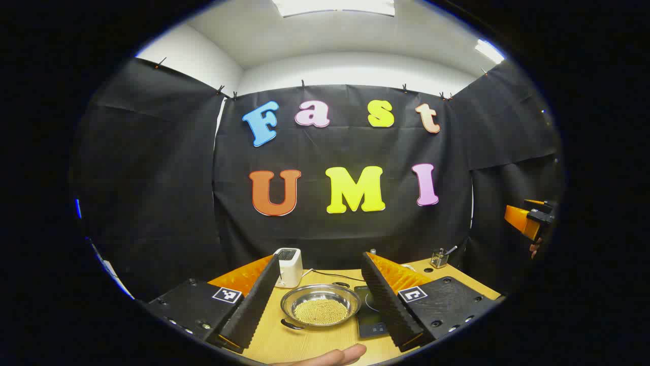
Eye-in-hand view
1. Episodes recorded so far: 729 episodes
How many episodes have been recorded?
729 episodes
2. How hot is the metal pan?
I can't tell the pan's temperature from the photo.
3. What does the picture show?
A fisheye view past two gripper jaws shows a metal pan of small beige pieces on a wooden table, with colorful letters spelling "Fast UMI" on a black backdrop.
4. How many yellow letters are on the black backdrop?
Two
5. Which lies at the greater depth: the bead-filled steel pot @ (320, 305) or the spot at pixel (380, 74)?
the spot at pixel (380, 74)
